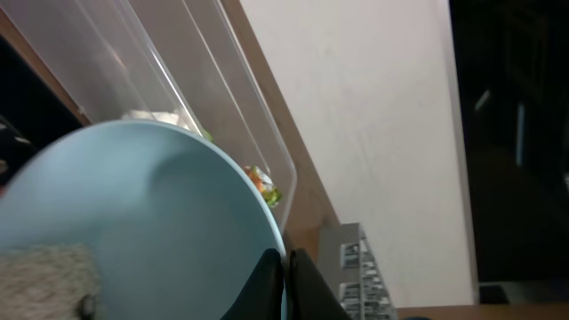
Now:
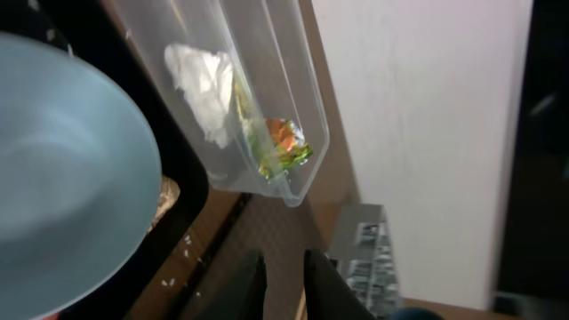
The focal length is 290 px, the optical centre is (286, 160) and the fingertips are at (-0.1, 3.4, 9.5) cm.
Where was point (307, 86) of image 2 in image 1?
[265, 127]
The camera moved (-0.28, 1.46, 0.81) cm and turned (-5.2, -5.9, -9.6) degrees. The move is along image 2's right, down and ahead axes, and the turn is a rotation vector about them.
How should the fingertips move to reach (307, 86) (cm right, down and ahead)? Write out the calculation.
In image 1: (265, 127)
Lens distortion: small
Without the rotation = (265, 127) rotated by (5.2, 5.9, 9.6) degrees = (303, 100)
Shift in y = 100 − 86 = 14 px
Pixels from centre = 100 − 160 = -60 px
Depth = (focal length × move down − pixels from centre × move ahead) ÷ shift = (290 × 1.46 − (-60) × 0.81) ÷ 14 = (423.4 − (-48.6)) ÷ 14 = 472 ÷ 14 = 33.7 cm
Right of the camera = (x − centre x) × depth ÷ focal length = (307 − 286) × 33.7 ÷ 290 = 2.4 cm
Down from the camera = (y − centre y) × depth ÷ focal length = (86 − 160) × 33.7 ÷ 290 = -8.6 cm
From the fingertips = (right, down, depth) − fingertips = (2.4, -8.6, 33.7) − (-0.1, 3.4, 9.5) = (2.5, -12.0, 24.2) cm
Would closing now pinch that exact spot? no
